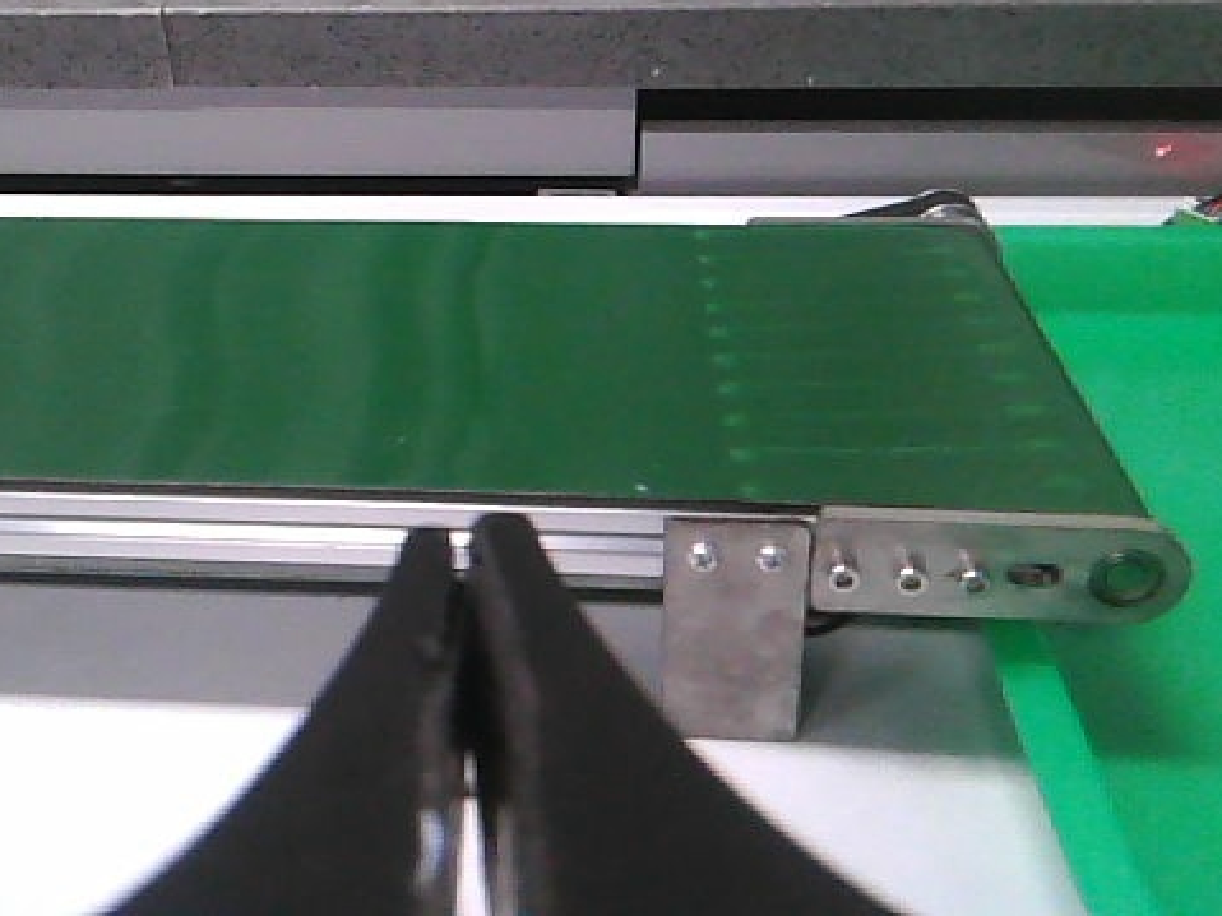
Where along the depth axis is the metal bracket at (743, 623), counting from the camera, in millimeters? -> I'd say 305 millimeters.
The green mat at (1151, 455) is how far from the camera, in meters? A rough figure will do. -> It's 0.42 meters away.
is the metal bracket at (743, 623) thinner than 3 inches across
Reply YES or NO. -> YES
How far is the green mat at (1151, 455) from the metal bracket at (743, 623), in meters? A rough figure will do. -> It's about 0.20 meters.
